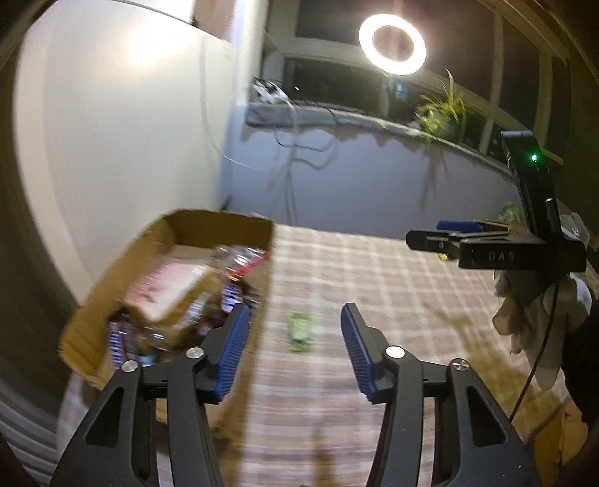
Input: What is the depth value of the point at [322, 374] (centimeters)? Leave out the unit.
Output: 19.7
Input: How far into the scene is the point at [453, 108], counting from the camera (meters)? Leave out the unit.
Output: 0.580
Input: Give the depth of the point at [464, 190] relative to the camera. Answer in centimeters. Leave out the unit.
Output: 70.3
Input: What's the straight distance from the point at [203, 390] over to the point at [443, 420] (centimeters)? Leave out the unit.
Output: 8.0
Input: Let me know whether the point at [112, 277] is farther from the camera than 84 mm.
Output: Yes.
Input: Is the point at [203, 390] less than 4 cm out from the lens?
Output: No.
